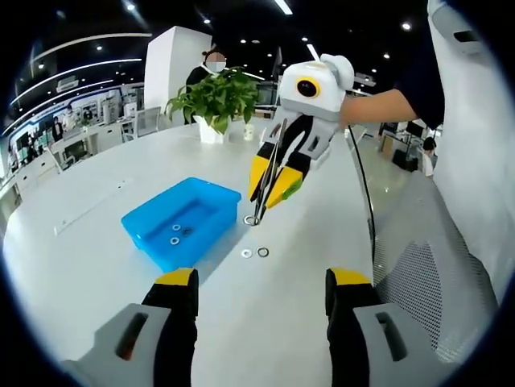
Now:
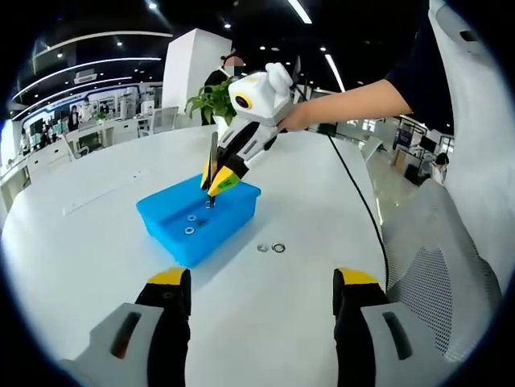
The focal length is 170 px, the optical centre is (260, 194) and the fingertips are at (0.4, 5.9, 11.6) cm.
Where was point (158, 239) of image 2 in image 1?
[145, 252]
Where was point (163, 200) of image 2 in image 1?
[148, 211]
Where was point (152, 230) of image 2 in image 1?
[139, 244]
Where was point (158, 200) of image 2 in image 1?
[144, 212]
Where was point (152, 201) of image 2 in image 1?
[137, 214]
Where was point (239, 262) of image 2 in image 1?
[225, 269]
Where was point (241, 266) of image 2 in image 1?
[227, 273]
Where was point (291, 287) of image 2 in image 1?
[278, 291]
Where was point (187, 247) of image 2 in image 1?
[173, 258]
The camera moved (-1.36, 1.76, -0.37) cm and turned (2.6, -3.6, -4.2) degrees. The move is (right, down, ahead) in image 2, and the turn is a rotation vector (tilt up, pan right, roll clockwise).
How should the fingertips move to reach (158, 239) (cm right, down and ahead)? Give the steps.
In image 1: (145, 252)
Lens distortion: too large to triangulate
Depth by eye ≈ 20.6 cm
Right of the camera ≈ -14.7 cm
Down from the camera ≈ 6.5 cm
Offset = (right, down, depth) − fingertips = (-14.7, 6.5, 20.6) − (0.4, 5.9, 11.6) = (-15.1, 0.6, 9.0) cm
Would the fingertips close on that exact spot? no
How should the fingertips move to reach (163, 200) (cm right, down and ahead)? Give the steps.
In image 1: (148, 211)
Lens distortion: too large to triangulate
Depth by eye ≈ 24.4 cm
Right of the camera ≈ -15.7 cm
Down from the camera ≈ 0.9 cm
Offset = (right, down, depth) − fingertips = (-15.7, 0.9, 24.4) − (0.4, 5.9, 11.6) = (-16.1, -5.0, 12.8) cm
Would the fingertips close on that exact spot? no
